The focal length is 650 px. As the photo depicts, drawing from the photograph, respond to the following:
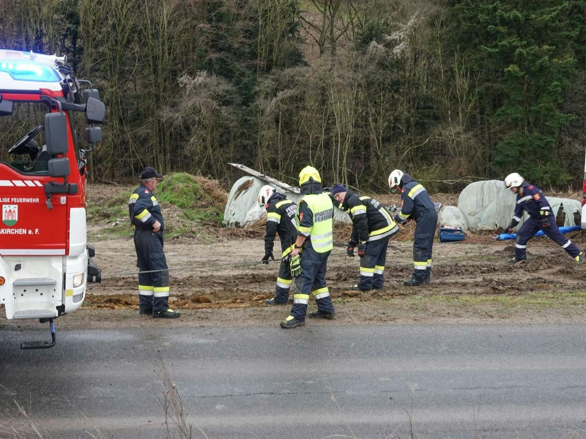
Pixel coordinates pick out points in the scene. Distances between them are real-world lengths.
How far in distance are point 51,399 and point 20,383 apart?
57 centimetres

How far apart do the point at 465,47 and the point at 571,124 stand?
19.6 ft

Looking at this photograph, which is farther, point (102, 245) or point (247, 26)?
point (247, 26)

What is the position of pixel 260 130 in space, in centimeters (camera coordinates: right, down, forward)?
(-146, -398, 2897)

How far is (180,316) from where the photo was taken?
8862mm

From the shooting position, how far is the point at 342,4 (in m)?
31.3

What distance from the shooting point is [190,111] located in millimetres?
28327

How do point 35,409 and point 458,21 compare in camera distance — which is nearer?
point 35,409

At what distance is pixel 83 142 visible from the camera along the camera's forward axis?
13911 mm

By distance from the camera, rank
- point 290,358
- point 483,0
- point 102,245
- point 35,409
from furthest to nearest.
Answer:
point 483,0
point 102,245
point 290,358
point 35,409

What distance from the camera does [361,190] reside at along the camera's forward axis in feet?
94.8

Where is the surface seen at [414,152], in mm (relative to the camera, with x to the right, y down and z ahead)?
(5564, -3057, 29616)

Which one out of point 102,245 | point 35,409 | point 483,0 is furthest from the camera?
point 483,0

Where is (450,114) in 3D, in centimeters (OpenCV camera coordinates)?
(722, -481, 2971)

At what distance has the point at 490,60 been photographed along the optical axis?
94.9 ft

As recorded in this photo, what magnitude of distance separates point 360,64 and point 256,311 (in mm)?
21156

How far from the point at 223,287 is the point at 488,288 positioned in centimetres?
460

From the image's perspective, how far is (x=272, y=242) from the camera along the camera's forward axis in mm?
10100

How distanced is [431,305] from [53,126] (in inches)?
230

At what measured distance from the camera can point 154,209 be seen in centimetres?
886

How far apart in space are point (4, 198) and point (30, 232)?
1.36ft

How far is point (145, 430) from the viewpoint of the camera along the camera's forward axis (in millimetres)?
5388

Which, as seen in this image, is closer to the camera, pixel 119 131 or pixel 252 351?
pixel 252 351
